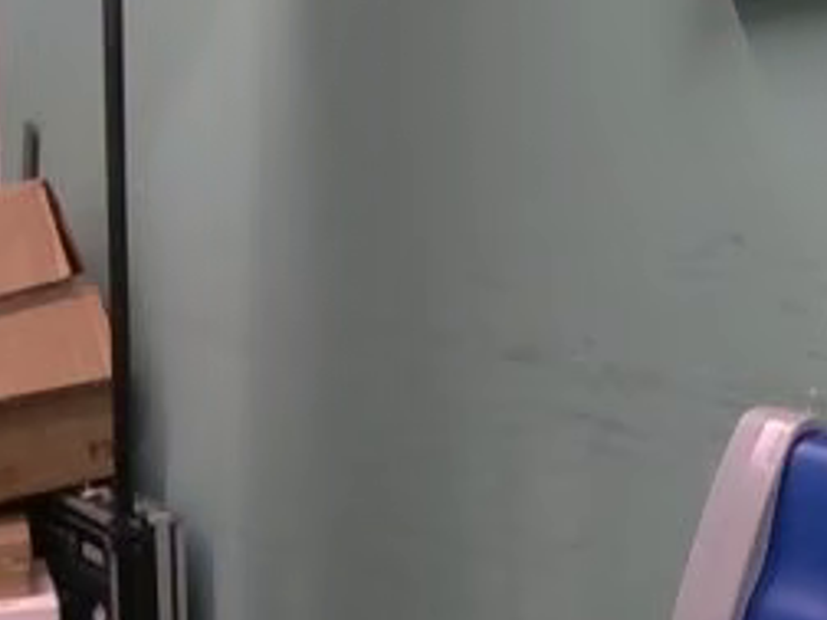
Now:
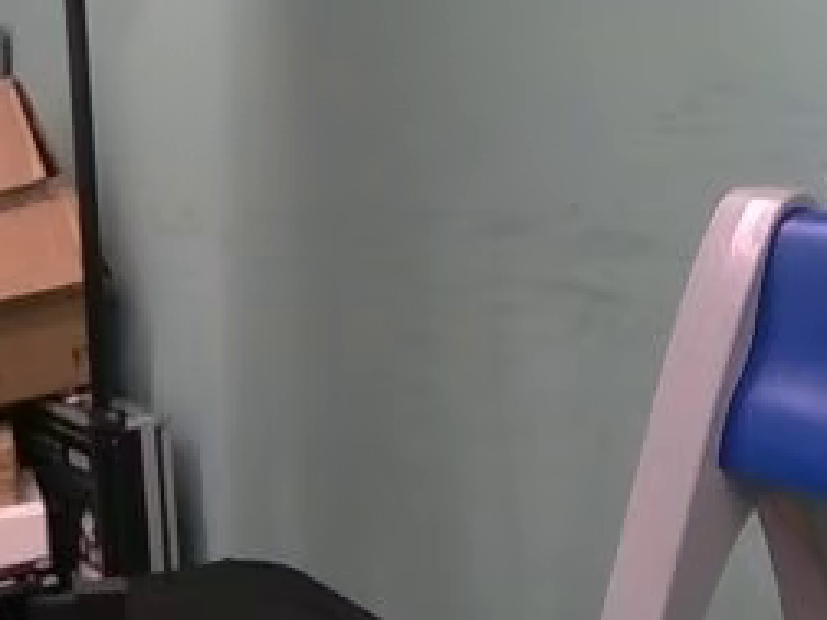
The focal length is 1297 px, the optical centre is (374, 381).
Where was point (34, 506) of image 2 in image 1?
[47, 599]
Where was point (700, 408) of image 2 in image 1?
[722, 610]
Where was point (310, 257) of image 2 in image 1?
[330, 369]
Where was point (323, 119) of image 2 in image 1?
[347, 238]
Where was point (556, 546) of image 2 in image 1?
out of view
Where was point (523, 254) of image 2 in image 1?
[540, 381]
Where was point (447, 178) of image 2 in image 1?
[467, 304]
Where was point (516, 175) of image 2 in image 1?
[535, 306]
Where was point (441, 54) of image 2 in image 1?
[464, 185]
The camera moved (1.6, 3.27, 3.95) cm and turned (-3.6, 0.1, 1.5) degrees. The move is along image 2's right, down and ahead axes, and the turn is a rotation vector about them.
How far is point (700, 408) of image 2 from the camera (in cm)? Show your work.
Match in image 1: (722, 610)
Lens distortion: small
Corrected for the turn = (722, 610) rotated by (3.6, -0.1, -1.5) degrees = (721, 518)
Disparity in y = 518 − 408 = 110 px
Pixels from centre = 518 − 381 = 137 px
Depth = (focal length × move down − pixels from centre × move ahead) / disparity = (1297 × 3.27 − 137 × 3.95) / 110 = (4241.19 − 541.15) / 110 = 3700.04 / 110 = 33.6 cm
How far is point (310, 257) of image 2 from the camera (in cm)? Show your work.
Match in image 1: (330, 369)
Lens distortion: small
Corrected for the turn = (330, 369) rotated by (3.6, -0.1, -1.5) degrees = (326, 289)
Disparity in y = 289 − 257 = 32 px
Pixels from centre = 289 − 381 = -92 px
Depth = (focal length × move down − pixels from centre × move ahead) / disparity = (1297 × 3.27 − (-92) × 3.95) / 32 = (4241.19 − (-363.4)) / 32 = 4604.59 / 32 = 143.9 cm
